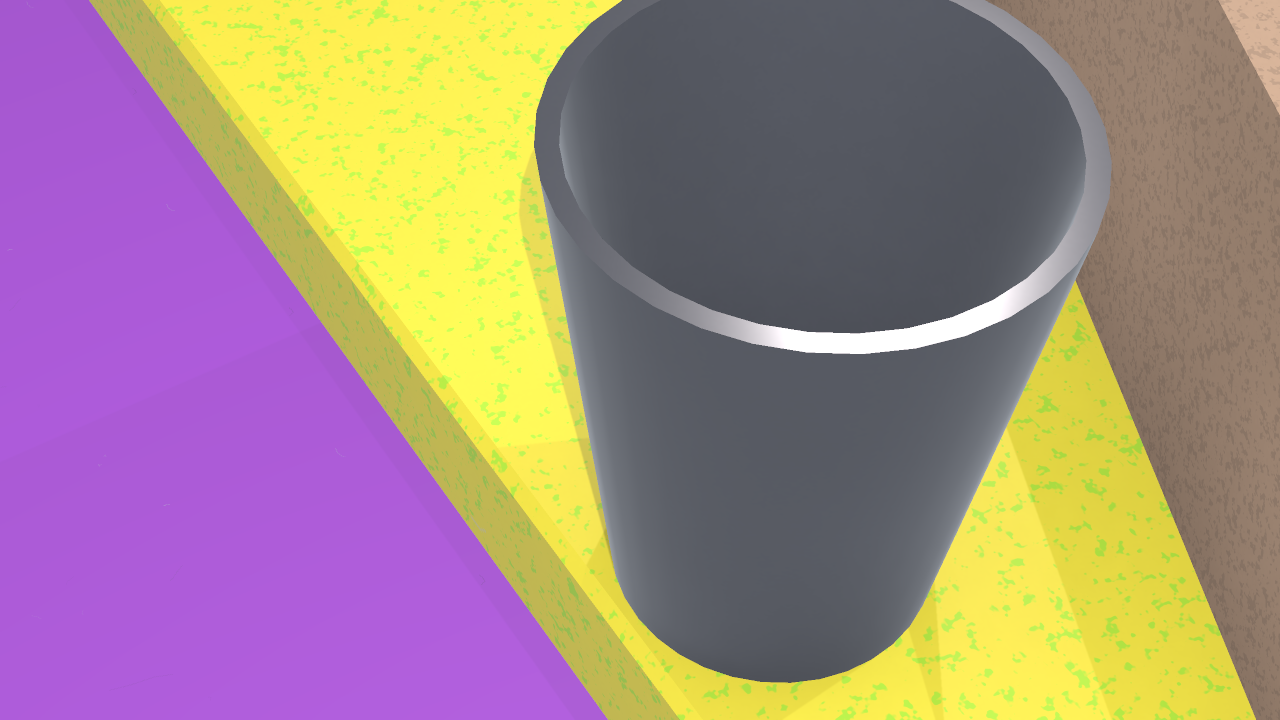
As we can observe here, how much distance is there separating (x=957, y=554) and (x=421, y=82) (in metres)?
0.135

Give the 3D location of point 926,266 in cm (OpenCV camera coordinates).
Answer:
(4.0, -1.3, 29.2)

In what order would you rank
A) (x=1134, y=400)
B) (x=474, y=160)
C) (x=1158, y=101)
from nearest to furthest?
(x=1158, y=101) < (x=1134, y=400) < (x=474, y=160)

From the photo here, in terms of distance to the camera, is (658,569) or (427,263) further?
(427,263)

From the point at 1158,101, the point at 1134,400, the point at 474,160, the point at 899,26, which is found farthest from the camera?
the point at 474,160

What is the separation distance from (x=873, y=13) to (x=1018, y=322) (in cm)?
5.8

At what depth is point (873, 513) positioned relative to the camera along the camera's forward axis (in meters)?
0.258

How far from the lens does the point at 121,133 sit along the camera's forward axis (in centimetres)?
125.9

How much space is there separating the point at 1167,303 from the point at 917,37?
0.066m

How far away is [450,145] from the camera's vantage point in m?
0.367

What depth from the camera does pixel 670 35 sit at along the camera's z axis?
270 millimetres

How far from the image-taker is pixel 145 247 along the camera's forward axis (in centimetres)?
119.8

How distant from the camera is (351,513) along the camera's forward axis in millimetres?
1078

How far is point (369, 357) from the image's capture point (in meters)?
0.358

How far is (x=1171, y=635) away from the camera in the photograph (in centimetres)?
30.4

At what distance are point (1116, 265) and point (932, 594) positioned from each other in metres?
0.063

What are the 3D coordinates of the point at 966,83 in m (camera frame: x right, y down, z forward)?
(0.042, -0.036, 0.272)

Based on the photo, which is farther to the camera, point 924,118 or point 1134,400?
point 1134,400

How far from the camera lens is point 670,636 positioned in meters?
0.297

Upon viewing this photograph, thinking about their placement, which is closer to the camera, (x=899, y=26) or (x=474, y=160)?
(x=899, y=26)

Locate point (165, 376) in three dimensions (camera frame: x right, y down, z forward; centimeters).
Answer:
(-25.8, 0.9, 113.5)

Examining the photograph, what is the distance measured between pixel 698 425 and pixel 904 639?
72 mm
